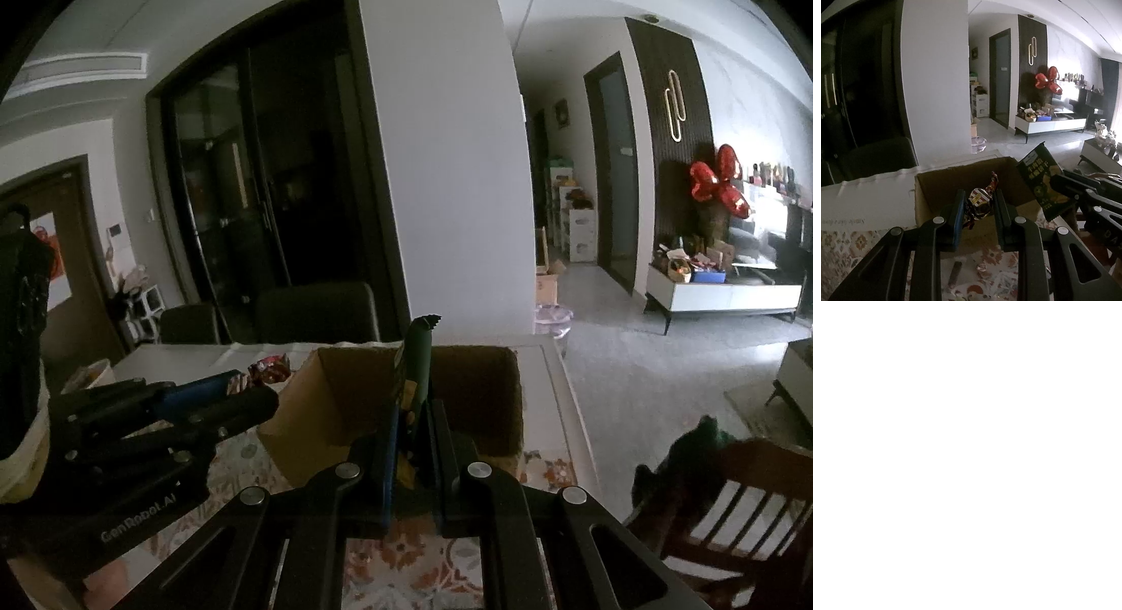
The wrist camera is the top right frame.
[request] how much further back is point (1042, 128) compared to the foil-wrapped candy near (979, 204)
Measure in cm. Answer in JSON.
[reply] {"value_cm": 210.4}
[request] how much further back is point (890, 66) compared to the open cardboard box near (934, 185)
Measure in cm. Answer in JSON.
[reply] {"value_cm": 66.6}
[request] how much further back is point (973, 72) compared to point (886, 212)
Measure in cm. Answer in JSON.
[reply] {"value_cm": 342.4}
